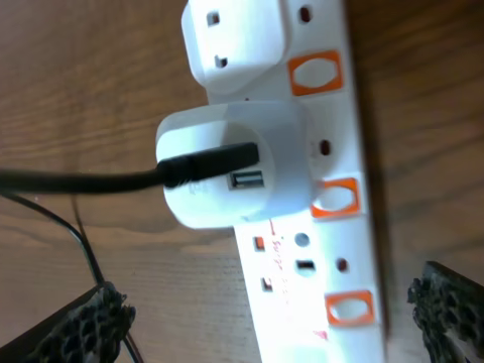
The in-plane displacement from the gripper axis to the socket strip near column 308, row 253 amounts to 2.3 cm right and 2.2 cm down.
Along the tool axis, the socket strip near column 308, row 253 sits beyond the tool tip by 5.1 cm.
